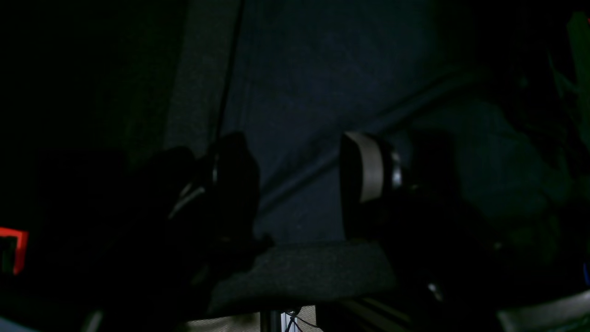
The estimated depth of the table located at (304, 272) from the camera is twenty-one centimetres.
The distance between the camera and the spot at (183, 84) comes out to twenty-two centimetres.
Out of the spot at (301, 169) and the spot at (490, 153), closest to the camera is the spot at (301, 169).
The distance between the camera and the spot at (360, 40) comes out to twenty-eight centimetres.
The spot at (294, 105) is at a depth of twenty-four centimetres.
The distance from the camera to the spot at (243, 27) is twenty-four centimetres.
The table located at (304, 272) lies at a distance from the spot at (301, 169) of about nine centimetres.
The estimated depth of the spot at (252, 93) from the camera is twenty-three centimetres.
